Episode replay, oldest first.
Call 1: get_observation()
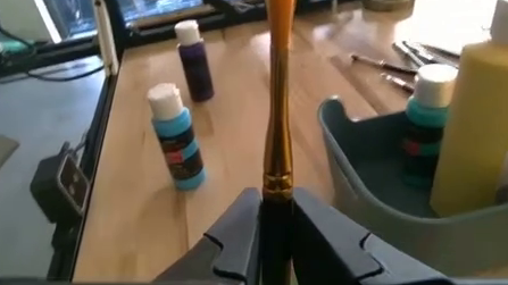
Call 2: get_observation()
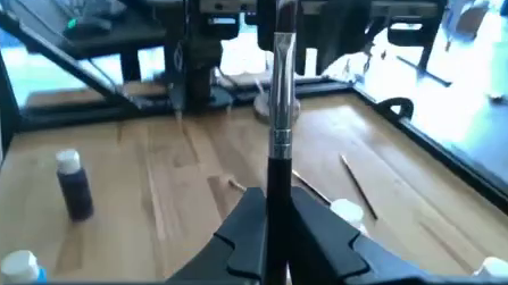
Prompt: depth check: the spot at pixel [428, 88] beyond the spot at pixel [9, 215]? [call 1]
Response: no

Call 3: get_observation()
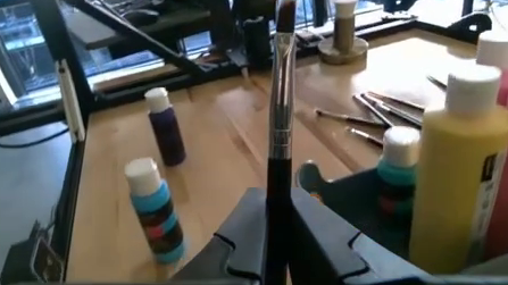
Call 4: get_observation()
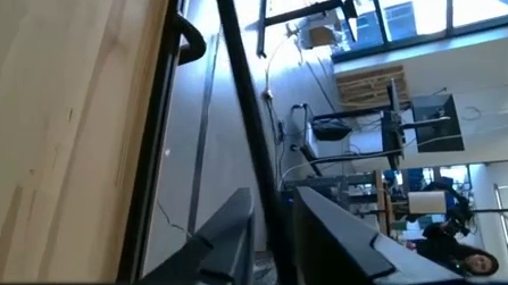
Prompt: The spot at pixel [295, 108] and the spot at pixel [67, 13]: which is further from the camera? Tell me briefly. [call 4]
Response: The spot at pixel [295, 108] is deeper.

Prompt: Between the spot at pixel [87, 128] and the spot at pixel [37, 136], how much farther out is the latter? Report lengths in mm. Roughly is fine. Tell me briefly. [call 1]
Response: Just about 1662 millimetres.

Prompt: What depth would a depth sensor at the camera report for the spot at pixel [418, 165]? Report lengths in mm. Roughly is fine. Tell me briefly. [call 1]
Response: That's 299 millimetres.

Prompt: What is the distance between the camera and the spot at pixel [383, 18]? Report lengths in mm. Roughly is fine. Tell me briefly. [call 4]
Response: That's 4774 millimetres.

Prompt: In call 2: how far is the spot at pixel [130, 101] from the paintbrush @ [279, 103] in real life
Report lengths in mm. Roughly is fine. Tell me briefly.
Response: Approximately 671 millimetres.

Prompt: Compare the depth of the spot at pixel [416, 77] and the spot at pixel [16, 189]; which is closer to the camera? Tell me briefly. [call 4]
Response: That's the spot at pixel [16, 189].

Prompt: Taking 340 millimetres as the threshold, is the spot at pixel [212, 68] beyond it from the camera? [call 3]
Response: yes

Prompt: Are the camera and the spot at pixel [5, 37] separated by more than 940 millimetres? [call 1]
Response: no

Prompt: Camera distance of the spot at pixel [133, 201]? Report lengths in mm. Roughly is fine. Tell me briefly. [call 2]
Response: About 536 millimetres from the camera.

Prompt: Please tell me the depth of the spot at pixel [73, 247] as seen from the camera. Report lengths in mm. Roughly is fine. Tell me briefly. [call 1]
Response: About 313 millimetres from the camera.

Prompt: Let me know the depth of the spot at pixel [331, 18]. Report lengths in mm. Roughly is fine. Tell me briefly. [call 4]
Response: Roughly 4510 millimetres from the viewpoint.

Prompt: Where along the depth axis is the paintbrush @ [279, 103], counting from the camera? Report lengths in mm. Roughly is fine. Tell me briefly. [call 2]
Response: Roughly 99 millimetres.

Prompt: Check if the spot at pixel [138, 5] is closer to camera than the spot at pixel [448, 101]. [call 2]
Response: yes

